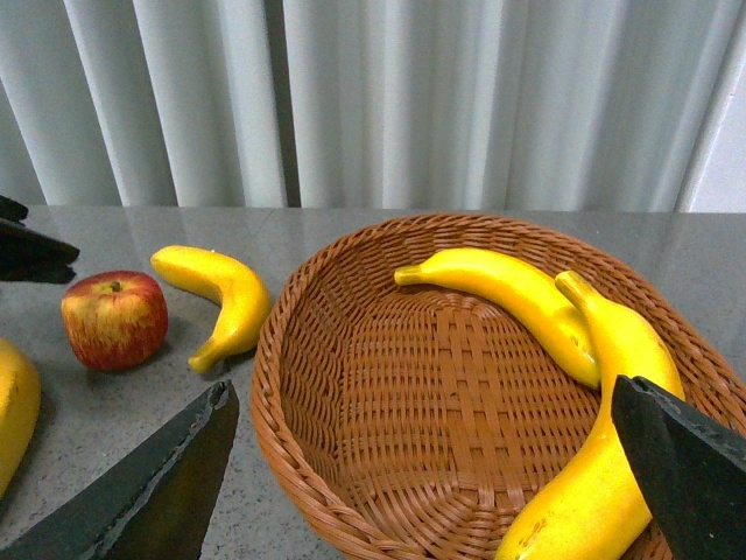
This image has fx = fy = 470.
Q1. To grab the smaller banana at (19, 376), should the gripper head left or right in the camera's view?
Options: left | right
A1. left

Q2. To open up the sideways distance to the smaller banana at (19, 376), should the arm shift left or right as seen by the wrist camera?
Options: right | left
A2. right

